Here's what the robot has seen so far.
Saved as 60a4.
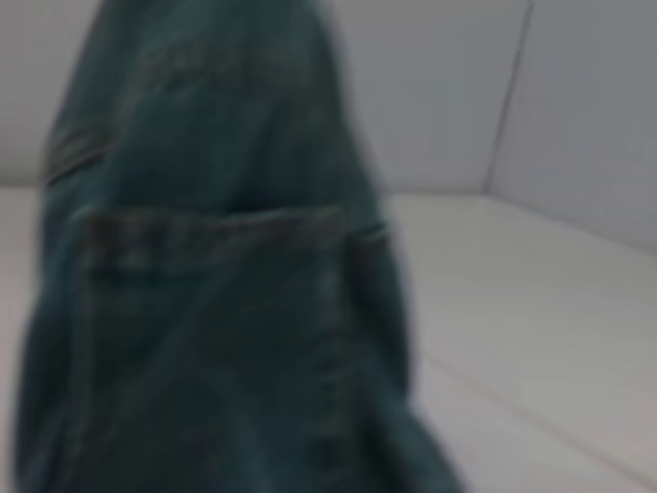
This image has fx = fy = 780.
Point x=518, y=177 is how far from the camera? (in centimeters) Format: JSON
{"result_cm": 114.5}
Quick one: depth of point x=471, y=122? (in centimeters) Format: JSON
{"result_cm": 109.3}
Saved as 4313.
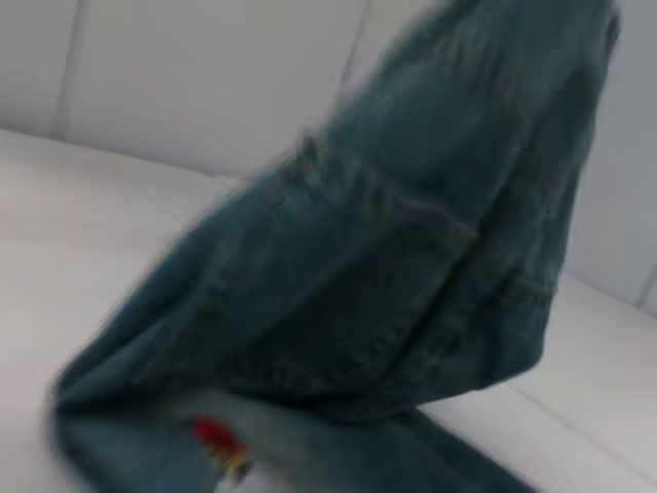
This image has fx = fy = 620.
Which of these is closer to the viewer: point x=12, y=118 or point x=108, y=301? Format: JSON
{"result": "point x=108, y=301"}
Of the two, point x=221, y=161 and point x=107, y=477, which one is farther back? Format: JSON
{"result": "point x=221, y=161"}
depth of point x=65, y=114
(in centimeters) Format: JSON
{"result_cm": 73.7}
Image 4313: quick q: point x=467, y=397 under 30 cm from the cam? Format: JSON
{"result": false}
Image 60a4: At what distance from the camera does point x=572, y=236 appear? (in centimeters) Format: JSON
{"result_cm": 101.9}
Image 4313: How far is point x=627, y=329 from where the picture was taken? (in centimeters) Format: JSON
{"result_cm": 83.9}
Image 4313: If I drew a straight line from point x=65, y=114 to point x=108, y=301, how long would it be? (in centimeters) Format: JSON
{"result_cm": 43.1}
